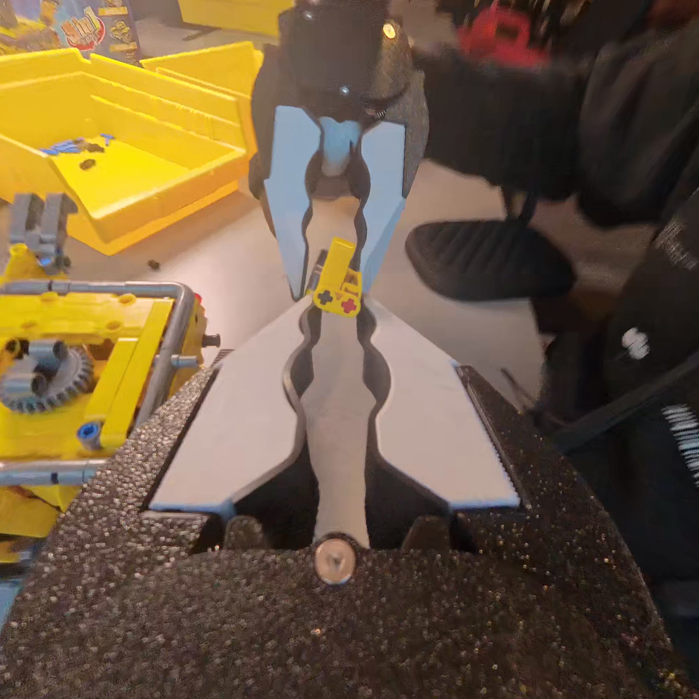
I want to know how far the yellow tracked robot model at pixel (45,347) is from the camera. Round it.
13 cm.
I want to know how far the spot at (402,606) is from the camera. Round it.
5 cm.
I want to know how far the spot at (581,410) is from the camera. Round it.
25 cm.
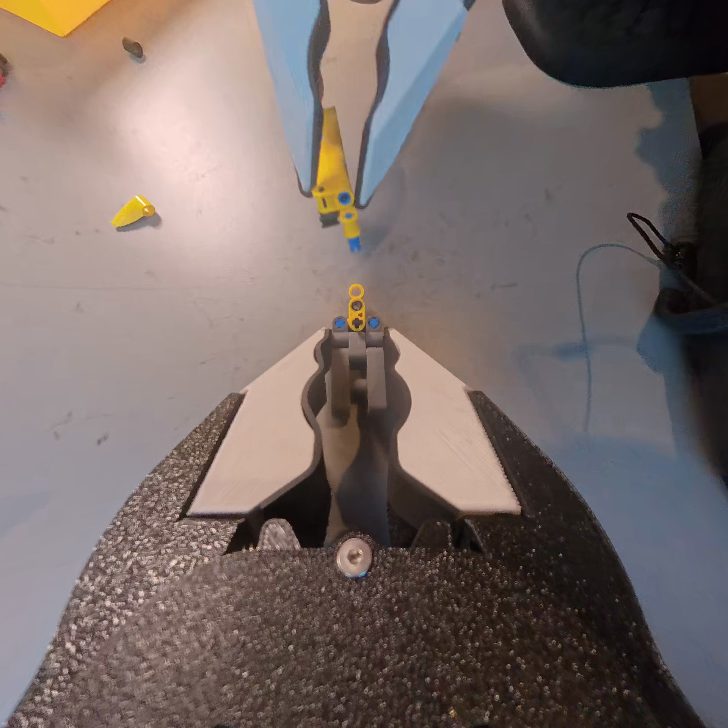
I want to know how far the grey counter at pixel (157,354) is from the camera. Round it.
15 cm.
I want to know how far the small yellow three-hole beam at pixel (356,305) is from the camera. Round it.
15 cm.
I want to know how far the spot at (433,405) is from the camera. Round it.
9 cm.
